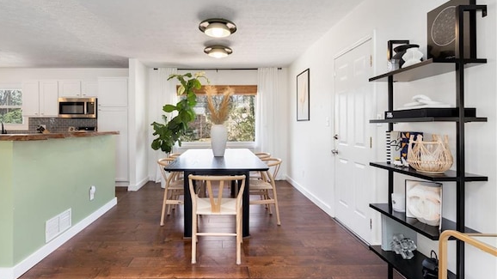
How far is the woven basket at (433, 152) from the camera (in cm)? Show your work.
Edge pixels: (406, 158), (453, 157)
Real size: about 27.8 cm
Apparent size = sqrt((453 - 406)^2 + (158 - 157)^2) = 47 px
Focal length: about 260 px
Distance from the camera = focal length * real size / apparent size = 260 * 27.8 / 47 = 153.8 cm
